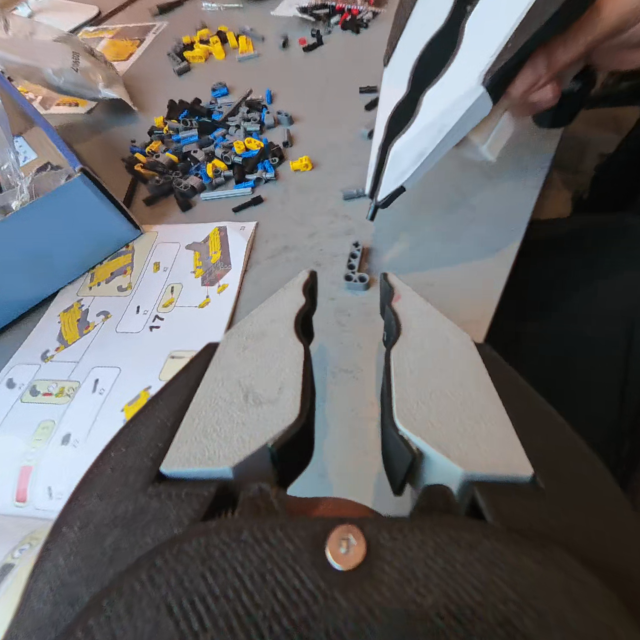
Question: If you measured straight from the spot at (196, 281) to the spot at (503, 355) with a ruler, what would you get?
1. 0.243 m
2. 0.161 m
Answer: 1

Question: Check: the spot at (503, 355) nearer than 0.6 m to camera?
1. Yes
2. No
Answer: 1

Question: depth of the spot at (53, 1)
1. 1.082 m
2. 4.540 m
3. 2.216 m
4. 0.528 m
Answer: 4

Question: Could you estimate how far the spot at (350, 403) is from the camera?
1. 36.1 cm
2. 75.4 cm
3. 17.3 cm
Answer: 3

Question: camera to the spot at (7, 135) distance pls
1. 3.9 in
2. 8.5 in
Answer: 2

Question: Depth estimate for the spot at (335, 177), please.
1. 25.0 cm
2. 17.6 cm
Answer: 1

